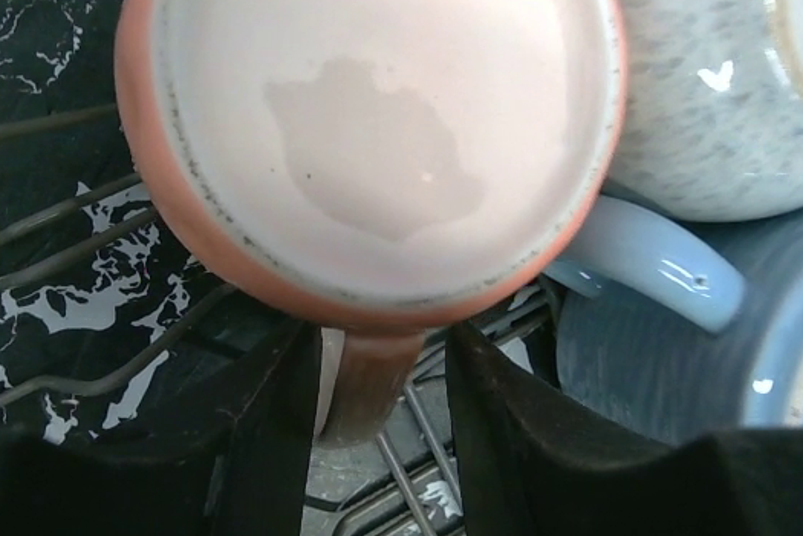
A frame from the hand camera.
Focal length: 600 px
In m, how far is the cup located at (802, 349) from the fingertips along x, y and z, given camera axes x right, y down, z forward? Positive values mean it lies in that axis's positive direction from the fingertips.
(0.085, 0.001, -0.030)
How would the fingertips need to move, in m along the camera axes x right, y down, z forward, to reach the pink mug? Give x, y, z.
(0.000, -0.045, -0.064)
